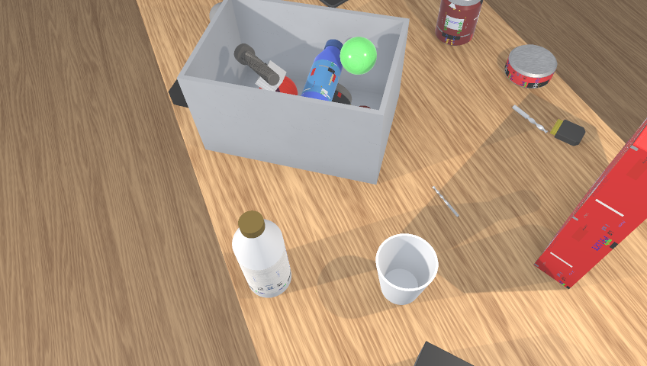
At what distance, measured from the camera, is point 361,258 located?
71.1cm

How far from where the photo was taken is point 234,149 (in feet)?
2.642

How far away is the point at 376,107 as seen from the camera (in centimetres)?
86.6

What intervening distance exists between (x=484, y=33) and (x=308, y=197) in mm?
510

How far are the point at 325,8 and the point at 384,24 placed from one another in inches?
3.81

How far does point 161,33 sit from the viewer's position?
1.001 meters

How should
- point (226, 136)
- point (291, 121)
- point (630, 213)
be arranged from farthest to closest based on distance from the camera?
point (226, 136) > point (291, 121) > point (630, 213)

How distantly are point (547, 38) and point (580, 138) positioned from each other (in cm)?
126.1

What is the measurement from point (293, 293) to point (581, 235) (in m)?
0.381

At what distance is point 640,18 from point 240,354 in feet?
6.424

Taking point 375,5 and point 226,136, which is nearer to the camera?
point 226,136

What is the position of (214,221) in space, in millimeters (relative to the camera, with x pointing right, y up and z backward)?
(-170, -60, -754)

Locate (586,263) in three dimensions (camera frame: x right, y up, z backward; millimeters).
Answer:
(334, -102, -612)

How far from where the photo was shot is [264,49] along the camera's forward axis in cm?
86.6

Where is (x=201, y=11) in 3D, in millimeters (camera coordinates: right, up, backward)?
(-261, 370, -1035)

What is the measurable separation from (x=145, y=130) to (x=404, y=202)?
48.06 inches

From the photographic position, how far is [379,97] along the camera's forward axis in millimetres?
878

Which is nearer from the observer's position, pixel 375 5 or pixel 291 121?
pixel 291 121

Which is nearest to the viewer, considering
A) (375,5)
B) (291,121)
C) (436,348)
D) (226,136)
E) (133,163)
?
(436,348)

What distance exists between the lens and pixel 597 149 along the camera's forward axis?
80.2cm

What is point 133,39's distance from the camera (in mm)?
1961

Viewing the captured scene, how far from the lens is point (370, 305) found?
0.672 metres
